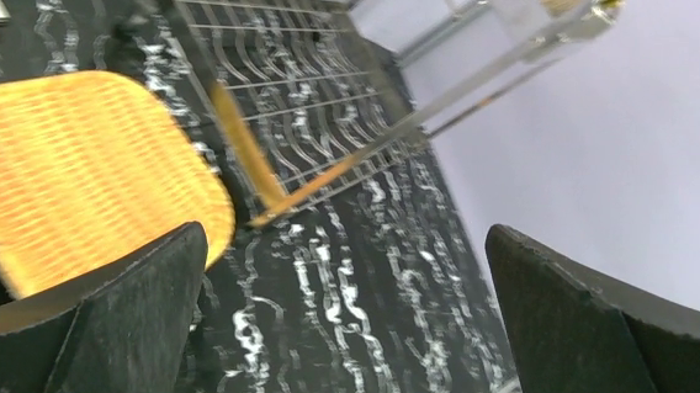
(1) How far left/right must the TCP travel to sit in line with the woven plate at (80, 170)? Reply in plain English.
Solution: To be in line with the woven plate at (80, 170), the fingertips should slide 22.7 cm to the left.
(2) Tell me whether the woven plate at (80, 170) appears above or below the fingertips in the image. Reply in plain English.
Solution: In the image, the woven plate at (80, 170) is above the fingertips.
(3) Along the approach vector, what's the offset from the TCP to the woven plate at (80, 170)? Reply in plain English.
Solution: Along where the gripper points, the separation between its tips and the woven plate at (80, 170) is 17.2 cm.
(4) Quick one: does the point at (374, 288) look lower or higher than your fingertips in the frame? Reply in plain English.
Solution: In the frame, the point at (374, 288) appears lower than the fingertips.
